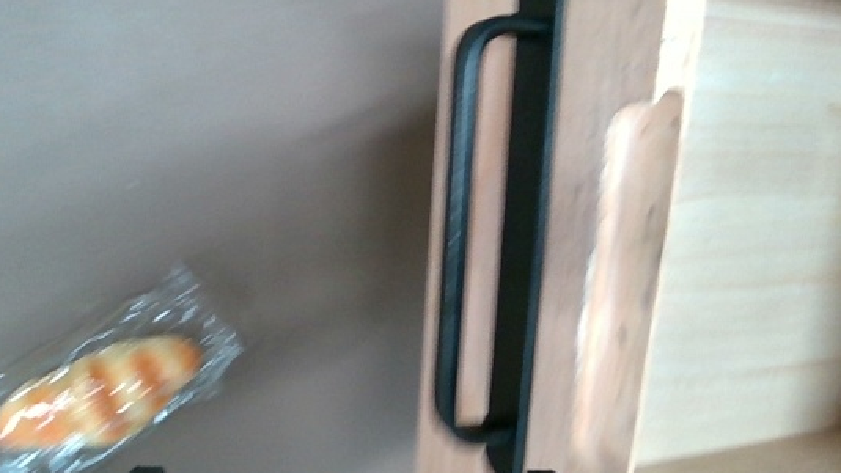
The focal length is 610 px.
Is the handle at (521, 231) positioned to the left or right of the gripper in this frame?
It's right for the handle at (521, 231).

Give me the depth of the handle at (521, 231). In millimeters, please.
Estimated at 231 mm.

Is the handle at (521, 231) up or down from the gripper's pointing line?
The gripper should go up.

